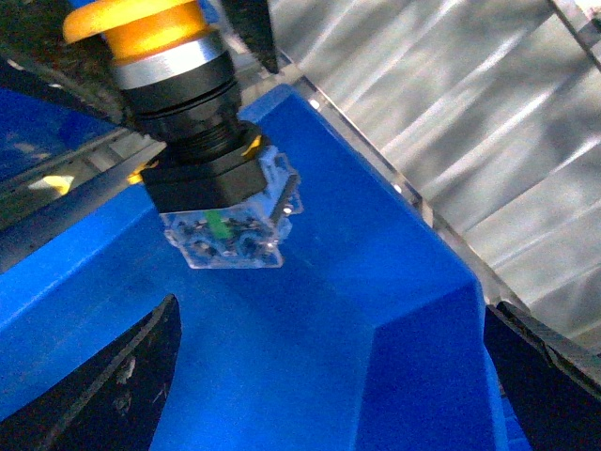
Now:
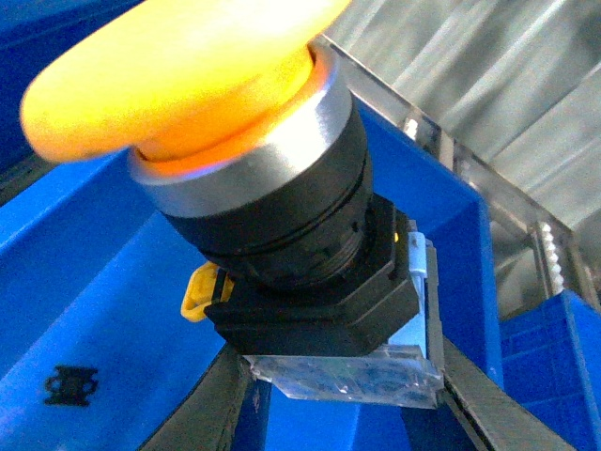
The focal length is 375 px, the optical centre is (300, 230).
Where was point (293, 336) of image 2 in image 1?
on the gripper
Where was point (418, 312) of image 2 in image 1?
on the gripper
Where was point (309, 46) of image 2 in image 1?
moved
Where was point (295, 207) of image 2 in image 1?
moved
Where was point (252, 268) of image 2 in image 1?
on the gripper
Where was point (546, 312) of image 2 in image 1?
hidden
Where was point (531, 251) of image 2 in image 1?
hidden
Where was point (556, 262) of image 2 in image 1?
hidden
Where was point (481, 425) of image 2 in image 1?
on the gripper
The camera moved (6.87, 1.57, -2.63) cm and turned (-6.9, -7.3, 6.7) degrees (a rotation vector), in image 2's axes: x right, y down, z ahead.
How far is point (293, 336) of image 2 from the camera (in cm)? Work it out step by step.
Same point in image 1: it moves with the camera, so can't triangulate
Depth: about 7.0 cm
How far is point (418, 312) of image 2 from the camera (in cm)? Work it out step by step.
Same point in image 1: it moves with the camera, so can't triangulate
Depth: about 7.0 cm
